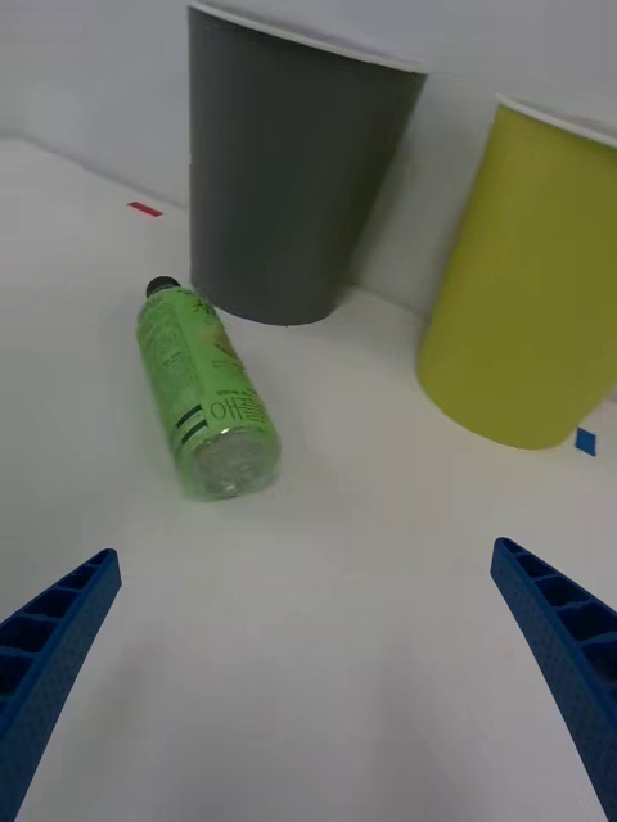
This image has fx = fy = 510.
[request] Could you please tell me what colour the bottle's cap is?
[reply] The bottle's cap is black.
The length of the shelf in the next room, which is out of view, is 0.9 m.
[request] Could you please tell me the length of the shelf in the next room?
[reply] The shelf in the next room is 0.9 m long.
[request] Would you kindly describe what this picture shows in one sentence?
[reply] A bottle lies on a pale surface in front of two bin-like containers, with the two fingers of a gripper visible at the lower edges of the view.
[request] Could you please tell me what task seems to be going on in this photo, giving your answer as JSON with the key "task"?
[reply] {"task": "picking up a bottle, possibly to place it in a bin"}
[request] I'm curious how wide the green-labelled plastic bottle @ (x=207, y=392) is. (Unit: inches)
[reply] 2.4
